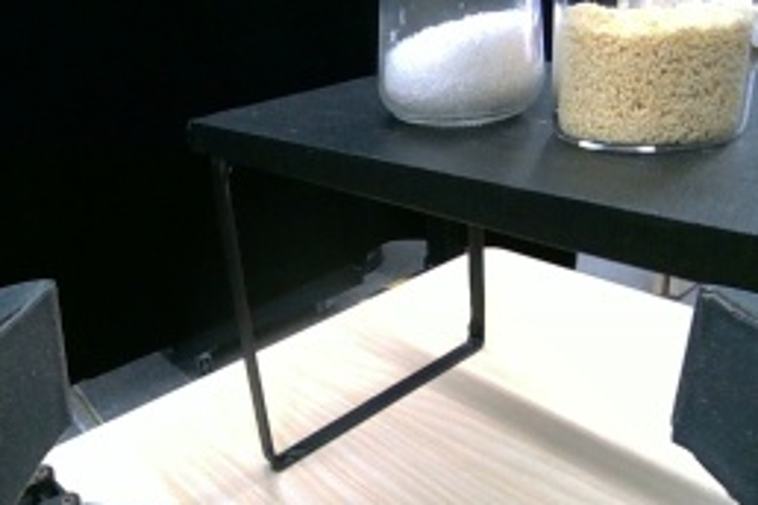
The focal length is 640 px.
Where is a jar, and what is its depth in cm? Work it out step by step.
Position in the image: (462, 66)
Endpoints: (380, 16), (539, 16)
Span in pixels = 539 - 380 = 159 px
Real span: about 5.9 cm
Depth = focal length * real span / span in pixels = 640 * 5.9 / 159 = 23.7 cm
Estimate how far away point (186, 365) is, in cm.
152.1
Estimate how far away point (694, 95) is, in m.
0.189
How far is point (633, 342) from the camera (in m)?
0.486
